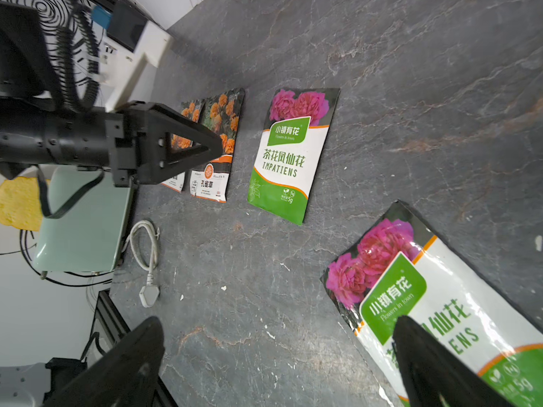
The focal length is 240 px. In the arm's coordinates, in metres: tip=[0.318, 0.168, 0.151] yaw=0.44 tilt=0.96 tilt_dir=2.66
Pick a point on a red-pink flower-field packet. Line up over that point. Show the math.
Red-pink flower-field packet: pixel (398, 274)
Where the gripper would land: (391, 292)
Error right in the picture ≈ 0.007 m
Error up in the picture ≈ 0.013 m
Picture right, in the arm's axes = (cos(yaw), sin(yaw)) = (cos(0.44), sin(0.44)) = (0.905, 0.426)
Picture up, in the arm's axes = (-sin(yaw), cos(yaw)) = (-0.426, 0.905)
Move = error right × picture right + error up × picture up = 0.007 × (0.905, 0.426) + 0.013 × (-0.426, 0.905) = (0.001, 0.015) m
New position = tip + move = (0.318, 0.168) + (0.001, 0.015) = (0.319, 0.183) m
Length of the move = √(0.001² + 0.015²) = 0.015 m
Already lined up (within 0.02 m)? 0.015 < 0.02, so yes
